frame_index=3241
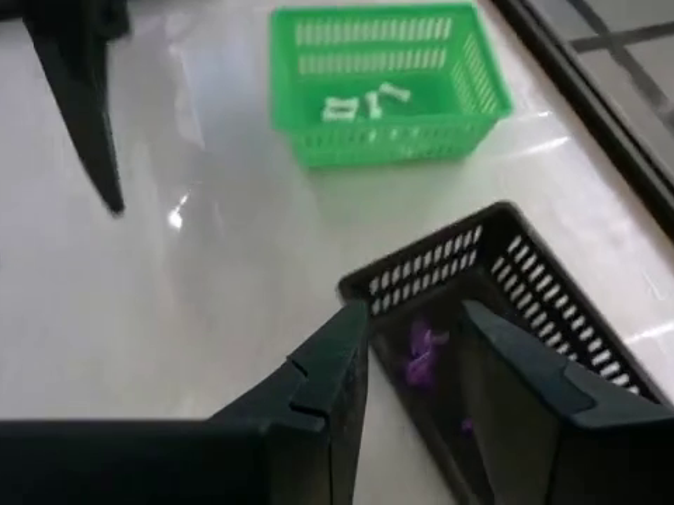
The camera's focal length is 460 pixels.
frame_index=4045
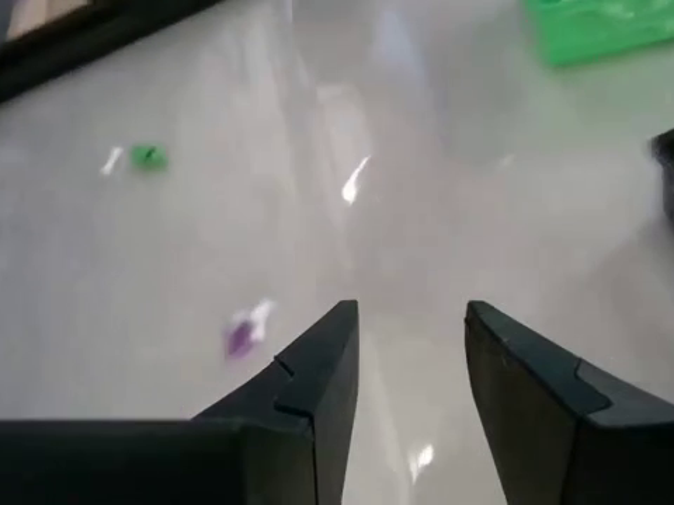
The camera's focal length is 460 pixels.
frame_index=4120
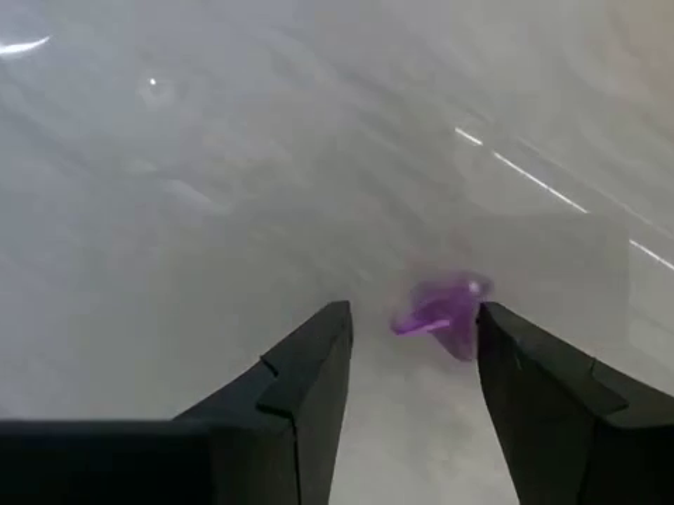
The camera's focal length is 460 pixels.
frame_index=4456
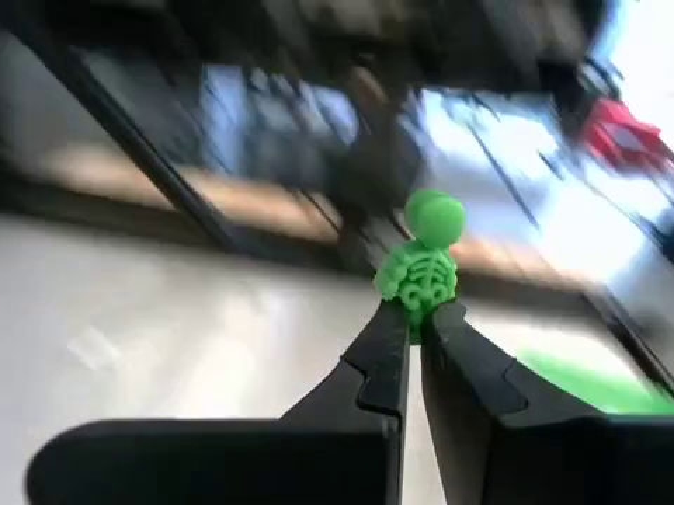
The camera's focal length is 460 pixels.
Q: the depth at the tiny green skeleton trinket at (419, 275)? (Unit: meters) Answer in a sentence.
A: The distance from the camera to the tiny green skeleton trinket at (419, 275) comes out to 0.106 m.
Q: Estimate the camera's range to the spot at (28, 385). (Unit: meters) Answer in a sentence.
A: Measured from the camera, the spot at (28, 385) is 0.341 m away.
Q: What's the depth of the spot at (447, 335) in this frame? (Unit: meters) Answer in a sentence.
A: In camera coordinates, the spot at (447, 335) has a depth of 0.084 m.
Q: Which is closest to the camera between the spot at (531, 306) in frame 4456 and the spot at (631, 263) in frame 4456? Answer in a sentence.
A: Checking the spot at (531, 306) in frame 4456 against the spot at (631, 263) in frame 4456, the one with less depth is the spot at (531, 306) in frame 4456.
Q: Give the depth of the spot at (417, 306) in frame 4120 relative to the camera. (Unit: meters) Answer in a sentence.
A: The camera is separated from the spot at (417, 306) in frame 4120 by 0.107 m.
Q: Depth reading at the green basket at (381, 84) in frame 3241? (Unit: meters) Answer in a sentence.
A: The depth of the green basket at (381, 84) in frame 3241 is 0.360 m.
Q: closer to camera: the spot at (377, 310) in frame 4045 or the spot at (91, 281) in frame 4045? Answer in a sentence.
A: Of the spot at (377, 310) in frame 4045 and the spot at (91, 281) in frame 4045, the camera is closer to the spot at (377, 310) in frame 4045.
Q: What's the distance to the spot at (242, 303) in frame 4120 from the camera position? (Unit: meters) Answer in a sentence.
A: The spot at (242, 303) in frame 4120 is at a depth of 0.111 m.
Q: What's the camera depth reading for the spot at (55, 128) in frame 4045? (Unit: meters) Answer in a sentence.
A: The z-distance from the camera to the spot at (55, 128) in frame 4045 is 0.451 m.
